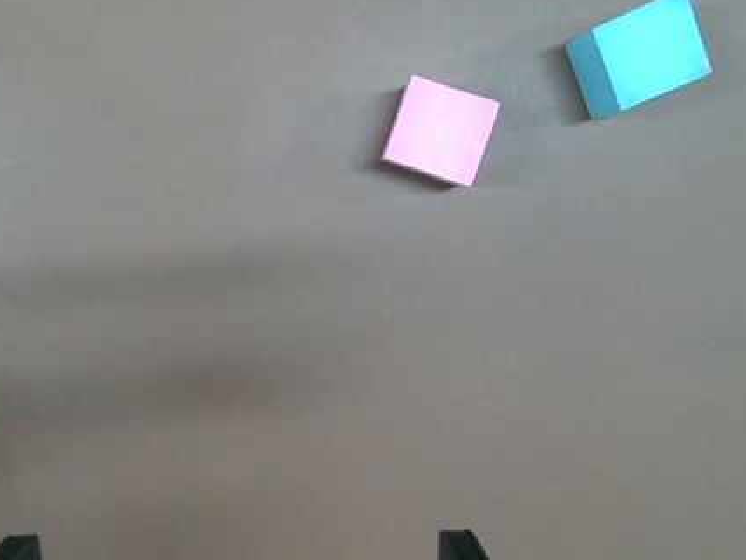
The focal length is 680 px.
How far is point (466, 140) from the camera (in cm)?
45.4
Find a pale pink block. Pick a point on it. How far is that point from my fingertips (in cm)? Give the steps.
Where the fingertips would meet: pixel (242, 543), depth ≈ 16.4 cm
Pale pink block: pixel (443, 124), depth ≈ 45.4 cm
Ahead = object depth − fingertip depth = 45.4 − 16.4 = 29.0 cm
Right of the fingertips ≈ 11.7 cm
Down from the fingertips ≈ -17.6 cm
Total distance = √(ahead² + right² + down²) = √(29.0² + 11.7² + (-17.6)²) = 35.9 cm
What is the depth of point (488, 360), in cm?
53.8
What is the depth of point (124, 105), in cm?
52.8
